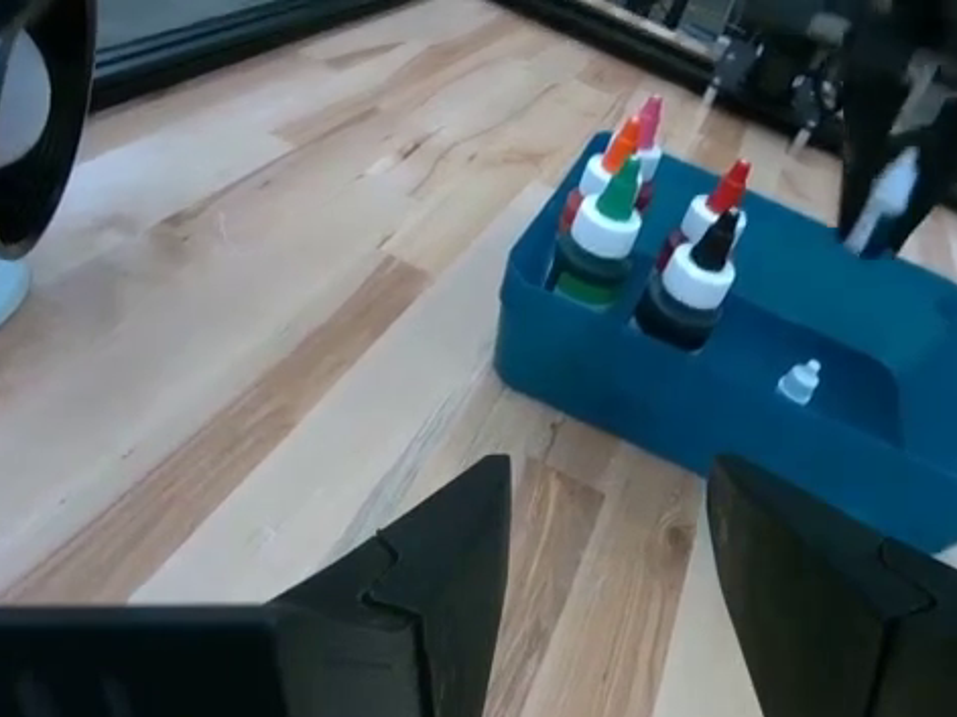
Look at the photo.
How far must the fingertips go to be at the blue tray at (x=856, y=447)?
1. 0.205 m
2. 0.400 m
1
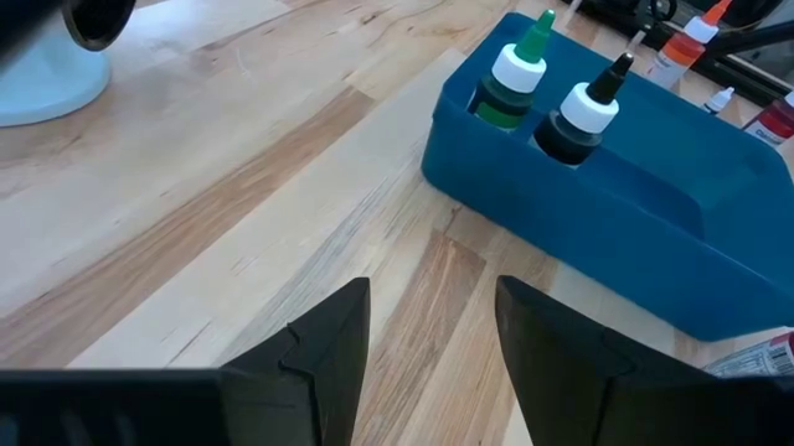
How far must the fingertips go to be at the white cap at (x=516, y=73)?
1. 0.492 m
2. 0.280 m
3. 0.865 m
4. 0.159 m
4
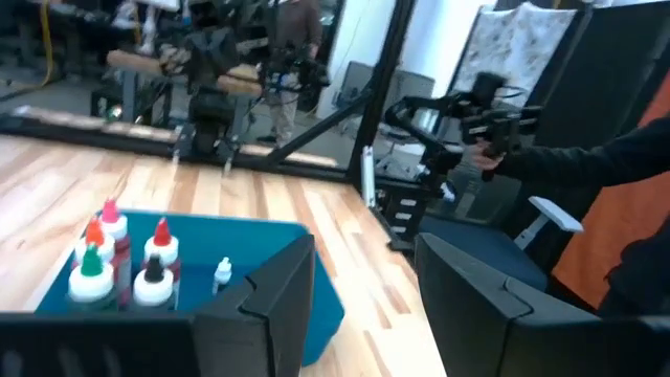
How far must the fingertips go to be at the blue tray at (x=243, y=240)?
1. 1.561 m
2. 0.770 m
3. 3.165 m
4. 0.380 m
4
